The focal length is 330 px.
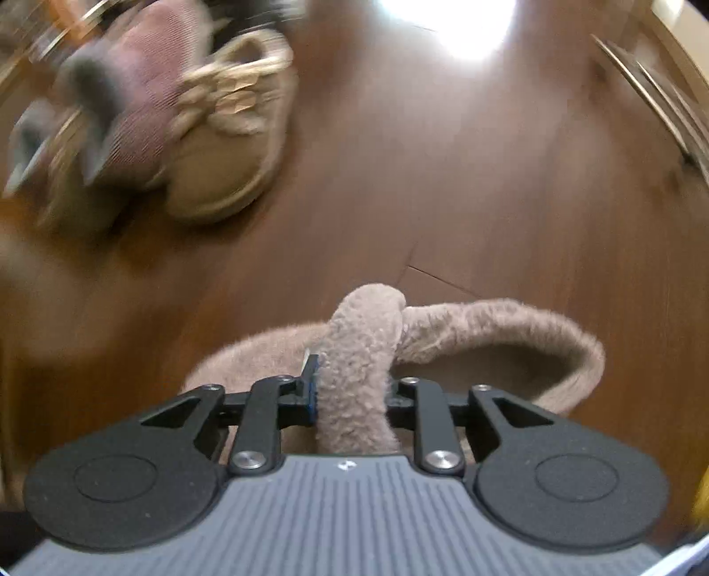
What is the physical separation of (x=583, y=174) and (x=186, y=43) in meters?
0.45

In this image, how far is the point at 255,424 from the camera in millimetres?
70

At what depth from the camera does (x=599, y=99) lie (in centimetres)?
33.9

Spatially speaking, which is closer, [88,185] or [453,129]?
[88,185]

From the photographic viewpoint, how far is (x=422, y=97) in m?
0.34

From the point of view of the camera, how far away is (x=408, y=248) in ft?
0.89

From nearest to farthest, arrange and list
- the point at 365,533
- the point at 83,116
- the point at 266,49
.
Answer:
the point at 365,533 → the point at 83,116 → the point at 266,49

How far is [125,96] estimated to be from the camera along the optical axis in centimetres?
21.4

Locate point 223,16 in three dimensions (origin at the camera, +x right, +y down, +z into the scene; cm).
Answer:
(-15.0, -32.9, 28.7)

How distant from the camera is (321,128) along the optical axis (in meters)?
0.32

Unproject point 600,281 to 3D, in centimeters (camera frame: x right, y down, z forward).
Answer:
(24.1, -0.2, 24.7)

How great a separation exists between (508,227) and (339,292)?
163 mm

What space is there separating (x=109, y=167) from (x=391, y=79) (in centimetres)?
33.1

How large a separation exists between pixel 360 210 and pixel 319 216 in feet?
0.12

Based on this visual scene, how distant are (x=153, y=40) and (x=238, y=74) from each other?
4.31 inches

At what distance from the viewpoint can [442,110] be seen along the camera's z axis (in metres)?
0.33

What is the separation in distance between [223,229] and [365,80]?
0.816 feet

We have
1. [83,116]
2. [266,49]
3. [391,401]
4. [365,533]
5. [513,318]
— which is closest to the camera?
[365,533]

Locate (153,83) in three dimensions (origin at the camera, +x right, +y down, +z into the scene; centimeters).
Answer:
(-18.1, -18.8, 23.0)

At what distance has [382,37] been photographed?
391 millimetres

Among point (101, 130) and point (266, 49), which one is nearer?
point (101, 130)

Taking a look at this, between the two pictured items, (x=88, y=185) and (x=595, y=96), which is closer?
(x=88, y=185)

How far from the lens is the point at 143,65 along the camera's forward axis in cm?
21.8
